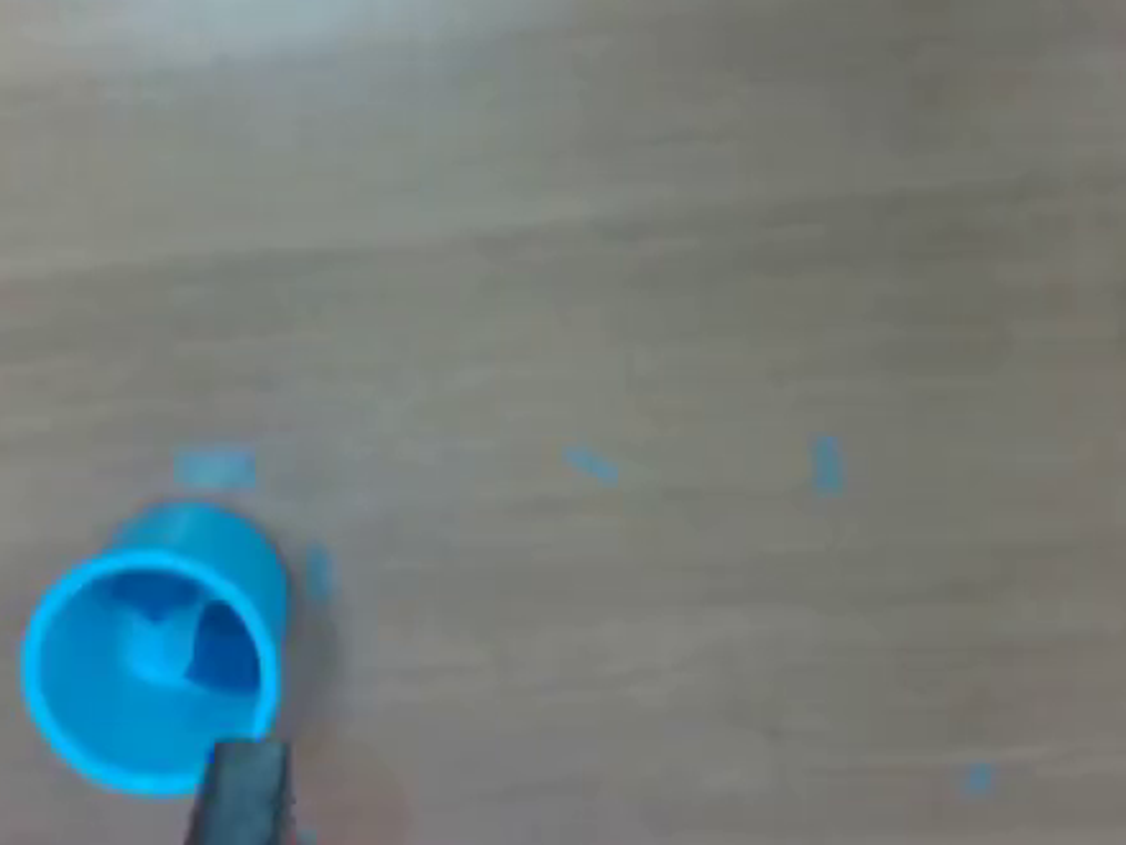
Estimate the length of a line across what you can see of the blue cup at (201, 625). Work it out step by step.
Real size: about 11.4 cm
Endpoints: (50, 744), (283, 561)
Size in the image = sqrt((283 - 50)^2 + (744 - 561)^2) = 296 px
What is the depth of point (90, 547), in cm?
66.9
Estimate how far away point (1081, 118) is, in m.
0.59
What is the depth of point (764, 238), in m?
0.61
